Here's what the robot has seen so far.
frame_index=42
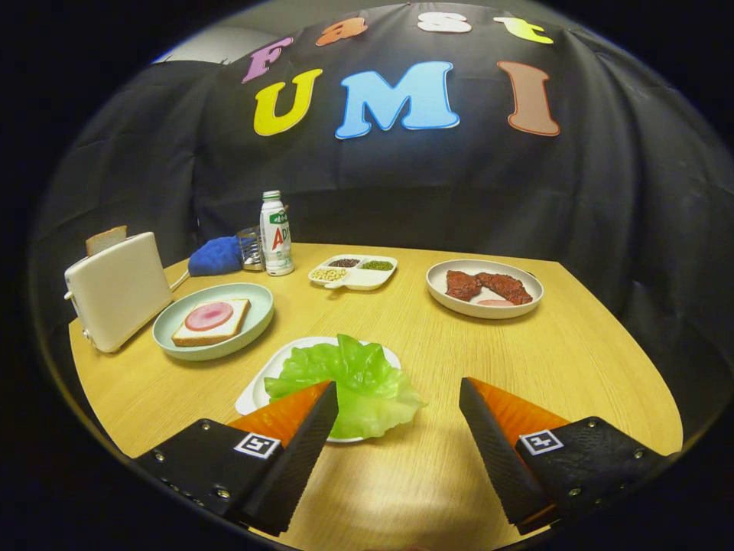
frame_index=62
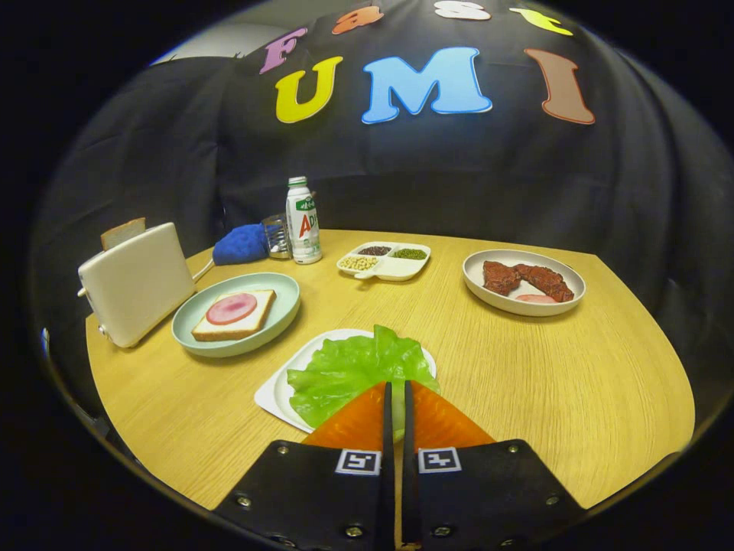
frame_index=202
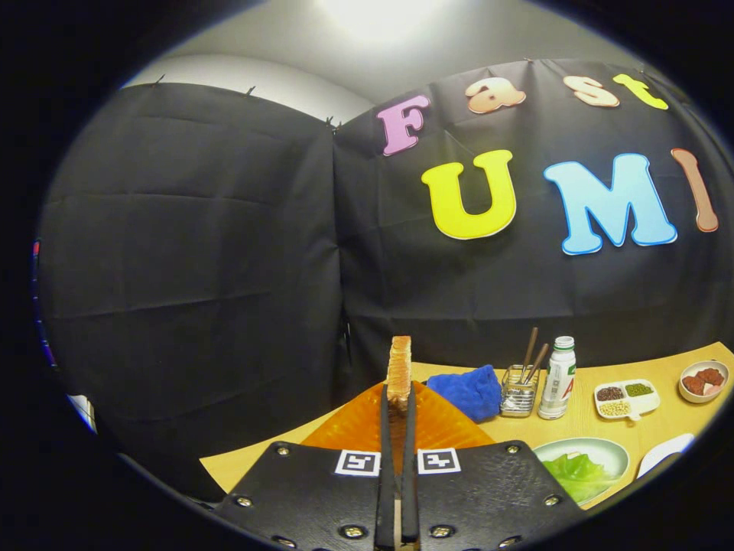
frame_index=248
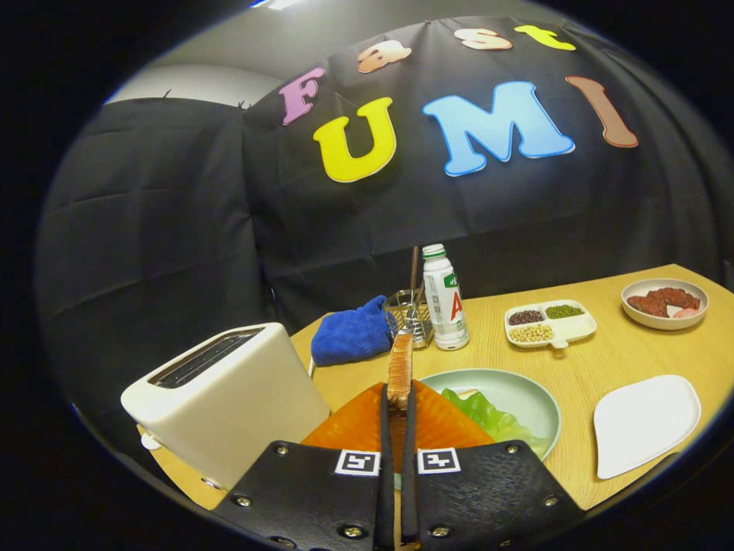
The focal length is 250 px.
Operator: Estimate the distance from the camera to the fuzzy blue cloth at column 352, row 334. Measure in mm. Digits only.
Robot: 464
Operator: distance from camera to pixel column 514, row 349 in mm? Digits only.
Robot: 339
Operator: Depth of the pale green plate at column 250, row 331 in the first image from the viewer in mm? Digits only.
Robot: 274
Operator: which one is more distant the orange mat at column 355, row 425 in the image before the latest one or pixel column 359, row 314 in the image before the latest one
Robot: pixel column 359, row 314 in the image before the latest one
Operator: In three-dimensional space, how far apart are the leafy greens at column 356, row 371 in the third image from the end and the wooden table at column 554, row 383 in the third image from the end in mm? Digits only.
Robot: 192
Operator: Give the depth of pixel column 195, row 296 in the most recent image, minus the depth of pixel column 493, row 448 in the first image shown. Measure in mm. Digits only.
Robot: 716
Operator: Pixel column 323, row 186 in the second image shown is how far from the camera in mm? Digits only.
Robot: 749
